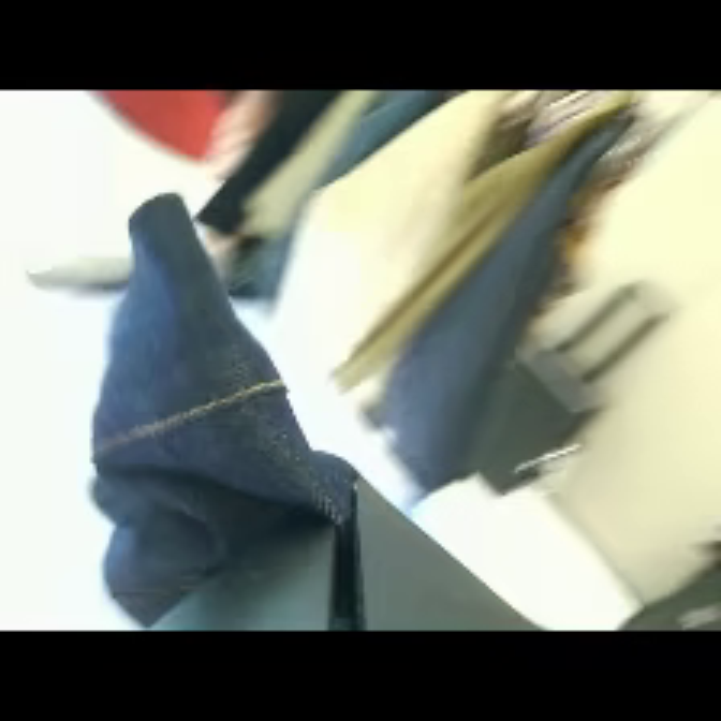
**Report the depth value at the spot at 46,355. Give it in mm. Answer in JSON.**
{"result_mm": 854}

**Let me check the distance from the spot at 46,420 to the spot at 78,191. Give it in mm. Answer in JSON.**
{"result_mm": 456}

**How far back from the lens is the spot at 46,420 in mm? Answer in JSON.**
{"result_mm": 790}

**is the spot at 24,387 further away than 400 mm from cam
Answer in JSON.**
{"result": true}

**So is the spot at 37,159 further from the camera than 2000 mm, would you say? Answer in JSON.**
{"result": false}

**Can you tell me which is farther away, the spot at 519,442 or the spot at 78,191? Answer in JSON.**
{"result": "spot at 519,442"}

**In this picture, how far from the camera is the spot at 236,246 in mm? Answer in JSON.**
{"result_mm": 1263}

